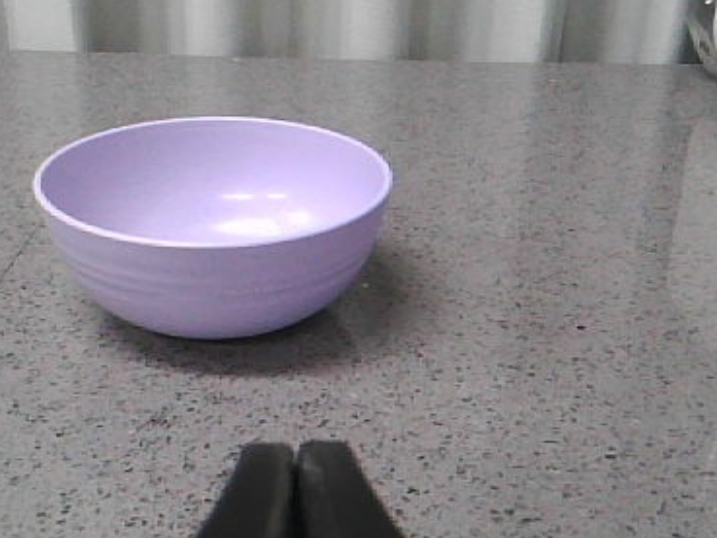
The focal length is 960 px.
How far off is pixel (x=616, y=352) from whoever took this picture?
(a) 199 millimetres
(b) 371 millimetres
(c) 691 millimetres
(d) 1289 millimetres
=> (b) 371 millimetres
The bowl @ (x=210, y=222) is it farther from camera than pixel (x=171, y=486)?
(a) Yes
(b) No
=> (a) Yes
Depth of pixel (x=523, y=39) minus depth of pixel (x=589, y=323)?
(a) 812 millimetres
(b) 381 millimetres
=> (b) 381 millimetres
